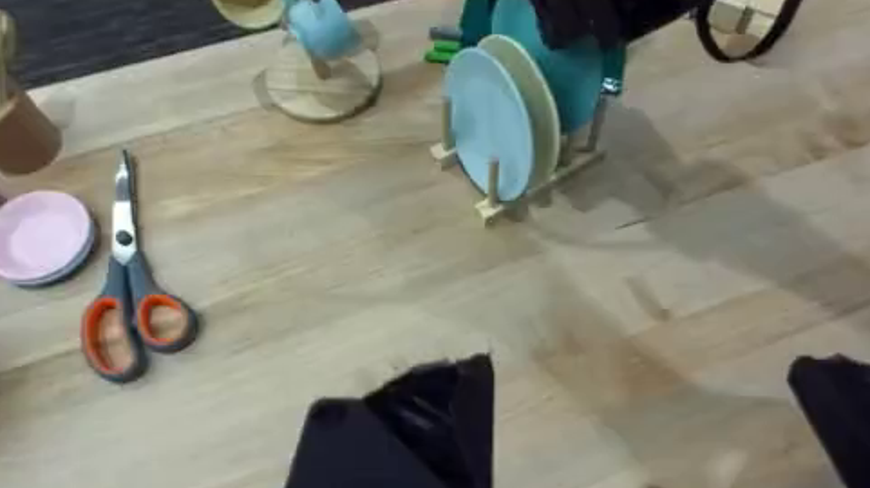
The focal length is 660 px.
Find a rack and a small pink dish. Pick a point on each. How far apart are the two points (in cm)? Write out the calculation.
Rack: at (492, 205), depth: about 52.2 cm
Small pink dish: at (37, 235), depth: about 51.2 cm
Offset in the image plane: about 35.5 cm
Depth offset = 52.2 - 51.2 = 1.0 cm
Total distance = sqrt(offset in the image plane^2 + depth offset^2) = sqrt(35.5^2 + 1.0^2) = 35.5 cm
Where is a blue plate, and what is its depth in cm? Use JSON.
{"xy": [498, 116], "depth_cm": 46.8}
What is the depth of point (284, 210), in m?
0.540
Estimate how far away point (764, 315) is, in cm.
51.1
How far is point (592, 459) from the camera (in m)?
0.461
